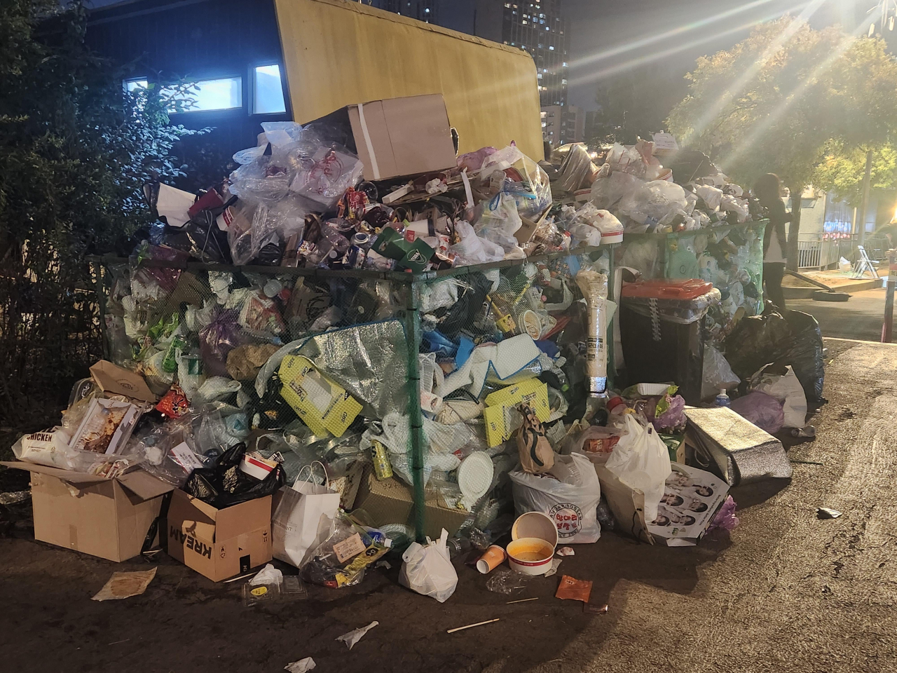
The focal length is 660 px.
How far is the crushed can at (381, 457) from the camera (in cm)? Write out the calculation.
Edge pixels: (374, 439), (385, 479)
True size ≈ 20.3 cm
Size in the image = √((385 − 374)² + (479 − 439)²) = 41 px
Distance from the camera = focal length × true size ÷ size in the image = 660 × 20.3 ÷ 41 = 326.8 cm
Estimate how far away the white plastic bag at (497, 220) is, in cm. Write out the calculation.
Edge pixels: (506, 193), (506, 257)
True size ≈ 36.1 cm
Size in the image = 257 − 193 = 64 px
Distance from the camera = focal length × true size ÷ size in the image = 660 × 36.1 ÷ 64 = 372.3 cm
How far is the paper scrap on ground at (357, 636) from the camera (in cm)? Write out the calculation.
Edge pixels: (336, 640), (378, 621)
True size ≈ 18.4 cm
Size in the image = √((378 − 336)² + (640 − 621)²) = 46 px
Distance from the camera = focal length × true size ÷ size in the image = 660 × 18.4 ÷ 46 = 264.0 cm
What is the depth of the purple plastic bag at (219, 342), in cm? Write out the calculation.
Edge pixels: (222, 308), (215, 375)
True size ≈ 38.4 cm
Size in the image = √((222 − 215)² + (375 − 308)²) = 67 px
Distance from the camera = focal length × true size ÷ size in the image = 660 × 38.4 ÷ 67 = 378.3 cm
